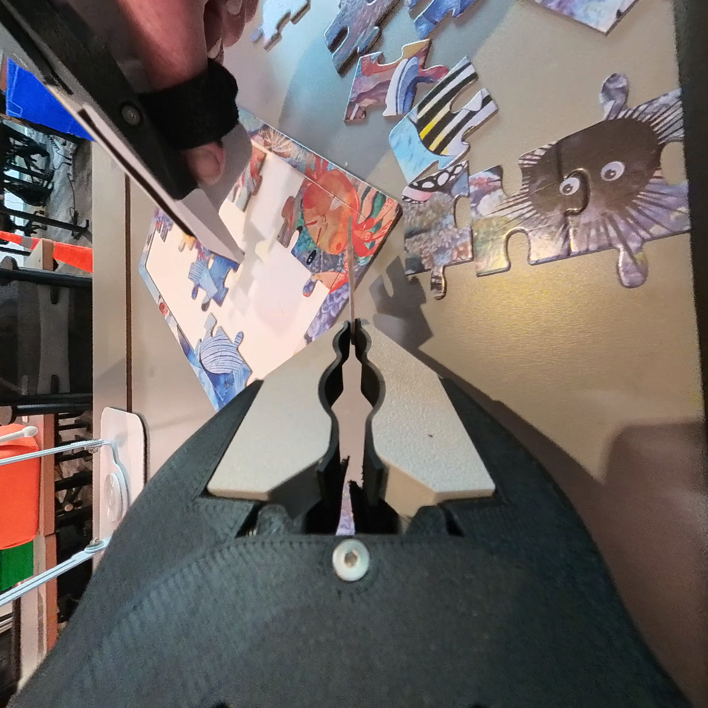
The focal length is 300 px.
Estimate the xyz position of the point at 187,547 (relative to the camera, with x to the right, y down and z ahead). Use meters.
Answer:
(-0.030, 0.035, 0.054)

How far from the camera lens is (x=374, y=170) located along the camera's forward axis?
0.557ft

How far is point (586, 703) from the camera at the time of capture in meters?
0.036

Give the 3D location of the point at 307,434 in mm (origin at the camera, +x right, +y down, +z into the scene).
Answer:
(-12, 21, 76)

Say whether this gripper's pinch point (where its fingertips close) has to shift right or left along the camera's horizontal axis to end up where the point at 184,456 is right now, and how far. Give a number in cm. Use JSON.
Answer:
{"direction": "left", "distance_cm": 4.1}

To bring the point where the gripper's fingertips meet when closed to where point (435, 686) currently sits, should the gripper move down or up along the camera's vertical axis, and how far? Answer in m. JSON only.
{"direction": "down", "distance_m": 0.057}

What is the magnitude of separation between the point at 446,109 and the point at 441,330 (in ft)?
0.351

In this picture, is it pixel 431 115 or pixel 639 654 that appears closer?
pixel 639 654

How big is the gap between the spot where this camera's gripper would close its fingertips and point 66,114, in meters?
0.498

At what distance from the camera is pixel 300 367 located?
101 millimetres

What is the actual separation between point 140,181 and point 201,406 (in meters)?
0.186

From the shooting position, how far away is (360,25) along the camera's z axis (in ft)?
0.572

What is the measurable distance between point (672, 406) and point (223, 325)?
277mm

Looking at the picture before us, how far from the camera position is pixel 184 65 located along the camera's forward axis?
117 millimetres

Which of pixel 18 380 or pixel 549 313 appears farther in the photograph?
pixel 18 380

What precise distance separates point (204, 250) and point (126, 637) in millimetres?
294

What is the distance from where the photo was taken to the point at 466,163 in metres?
0.138

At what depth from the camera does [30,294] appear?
1049mm

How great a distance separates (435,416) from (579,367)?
0.072 meters

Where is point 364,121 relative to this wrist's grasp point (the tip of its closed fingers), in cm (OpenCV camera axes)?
(0.6, -12.0, 2.1)

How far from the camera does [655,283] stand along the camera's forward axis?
10.1cm

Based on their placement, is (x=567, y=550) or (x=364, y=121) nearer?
(x=567, y=550)

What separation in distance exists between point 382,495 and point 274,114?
268 mm

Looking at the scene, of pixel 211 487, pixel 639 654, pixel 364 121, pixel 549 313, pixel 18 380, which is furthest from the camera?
pixel 18 380

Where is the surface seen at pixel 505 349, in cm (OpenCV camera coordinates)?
(6.5, -0.2, 12.8)

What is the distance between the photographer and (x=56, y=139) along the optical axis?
12.646 feet

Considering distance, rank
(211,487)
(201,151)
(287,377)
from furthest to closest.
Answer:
(201,151)
(287,377)
(211,487)
